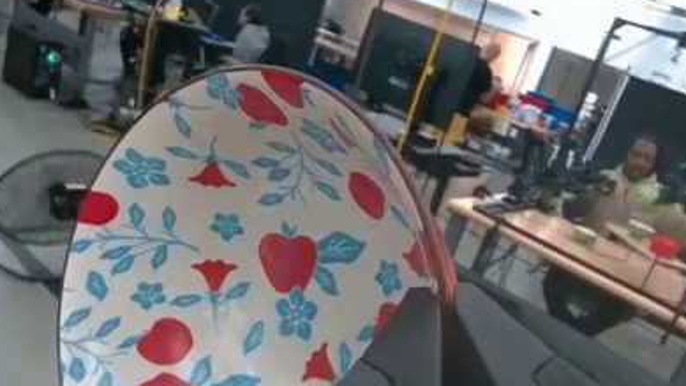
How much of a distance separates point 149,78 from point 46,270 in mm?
2542

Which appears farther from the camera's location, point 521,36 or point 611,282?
point 521,36

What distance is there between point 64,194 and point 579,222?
240.3 cm

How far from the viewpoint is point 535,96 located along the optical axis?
4397 mm

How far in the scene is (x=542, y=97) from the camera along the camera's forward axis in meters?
4.379

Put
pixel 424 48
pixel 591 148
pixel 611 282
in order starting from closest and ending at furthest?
pixel 611 282 → pixel 424 48 → pixel 591 148

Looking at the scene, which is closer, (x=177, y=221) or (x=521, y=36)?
(x=177, y=221)

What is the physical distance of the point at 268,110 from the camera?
151 millimetres

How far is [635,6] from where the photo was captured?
13.333 ft

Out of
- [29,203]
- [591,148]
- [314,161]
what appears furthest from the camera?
[591,148]

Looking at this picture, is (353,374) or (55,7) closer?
(353,374)

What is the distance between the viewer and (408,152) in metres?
2.658

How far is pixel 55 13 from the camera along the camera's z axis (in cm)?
505.4

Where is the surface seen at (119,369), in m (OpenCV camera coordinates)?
(-0.064, 0.051, 0.168)

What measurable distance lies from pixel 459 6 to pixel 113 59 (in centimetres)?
302.0

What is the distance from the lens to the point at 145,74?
4.703m

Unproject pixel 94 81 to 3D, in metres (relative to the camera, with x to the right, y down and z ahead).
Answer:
(-2.039, -0.913, 4.896)

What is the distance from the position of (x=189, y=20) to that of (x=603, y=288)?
150.56 inches

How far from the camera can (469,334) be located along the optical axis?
3.20 inches

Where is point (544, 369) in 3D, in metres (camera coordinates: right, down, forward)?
(0.025, 0.022, 0.069)

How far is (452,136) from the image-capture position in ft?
9.789

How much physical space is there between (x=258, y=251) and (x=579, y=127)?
4.188 meters

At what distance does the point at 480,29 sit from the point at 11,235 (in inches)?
143.04
